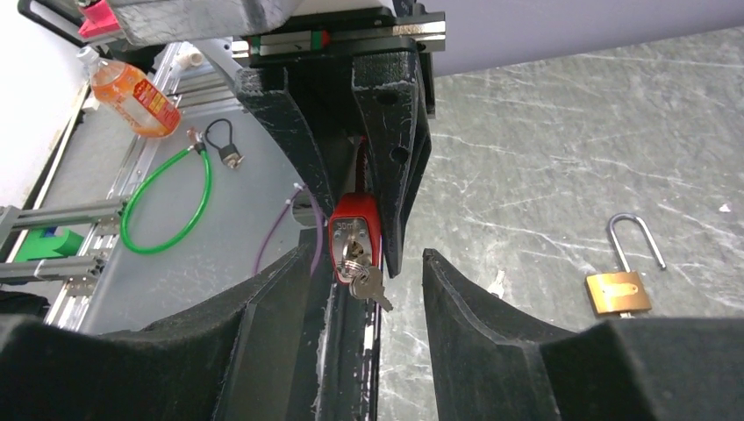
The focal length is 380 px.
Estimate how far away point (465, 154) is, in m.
0.60
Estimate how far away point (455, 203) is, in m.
0.56
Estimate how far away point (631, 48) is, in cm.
63.3
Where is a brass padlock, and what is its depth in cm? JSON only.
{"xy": [618, 296], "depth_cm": 43.1}
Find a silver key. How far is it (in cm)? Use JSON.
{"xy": [365, 287], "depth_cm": 15.8}
